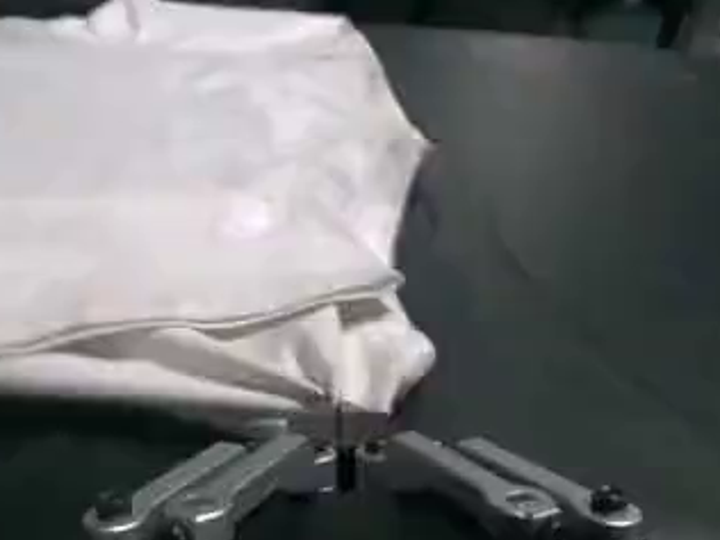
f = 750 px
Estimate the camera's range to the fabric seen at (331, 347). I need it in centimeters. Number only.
23
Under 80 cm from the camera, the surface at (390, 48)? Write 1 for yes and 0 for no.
1
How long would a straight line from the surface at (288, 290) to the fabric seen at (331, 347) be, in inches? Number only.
1
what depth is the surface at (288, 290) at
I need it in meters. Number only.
0.25
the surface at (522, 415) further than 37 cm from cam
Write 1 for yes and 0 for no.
0
